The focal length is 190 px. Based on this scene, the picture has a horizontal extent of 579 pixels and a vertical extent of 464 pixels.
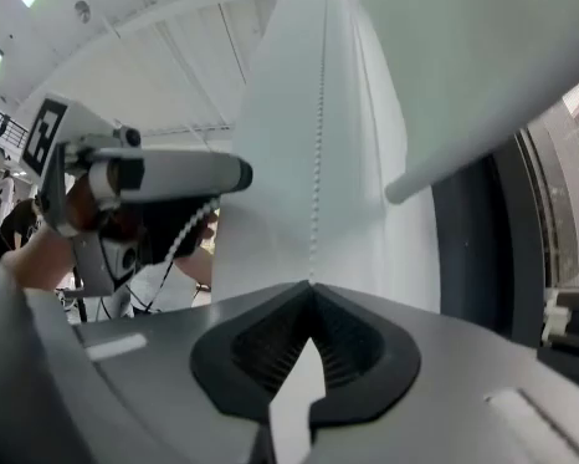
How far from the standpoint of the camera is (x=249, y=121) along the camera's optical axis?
0.639 ft

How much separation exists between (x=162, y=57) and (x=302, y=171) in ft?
8.32

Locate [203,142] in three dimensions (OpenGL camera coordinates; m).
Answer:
(-1.489, 1.438, -2.791)

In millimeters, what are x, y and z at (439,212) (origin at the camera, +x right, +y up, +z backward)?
(150, 14, -154)

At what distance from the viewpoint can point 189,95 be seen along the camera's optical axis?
1.91 meters

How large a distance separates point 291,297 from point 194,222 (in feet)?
0.32

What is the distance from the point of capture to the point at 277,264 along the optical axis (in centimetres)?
17.5

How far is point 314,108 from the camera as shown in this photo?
0.19 metres

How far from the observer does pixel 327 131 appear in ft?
0.60

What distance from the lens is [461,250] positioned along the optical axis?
0.13 meters

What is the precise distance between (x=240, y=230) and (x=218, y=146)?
331.3cm

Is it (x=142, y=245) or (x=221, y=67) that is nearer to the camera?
(x=142, y=245)

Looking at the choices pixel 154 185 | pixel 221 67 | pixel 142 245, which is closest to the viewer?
pixel 154 185

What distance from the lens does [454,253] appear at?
136mm

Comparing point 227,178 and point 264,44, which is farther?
point 264,44

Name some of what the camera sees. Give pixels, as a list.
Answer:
- chain [319,128]

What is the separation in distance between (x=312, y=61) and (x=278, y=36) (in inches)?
3.93

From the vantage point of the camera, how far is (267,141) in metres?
0.19
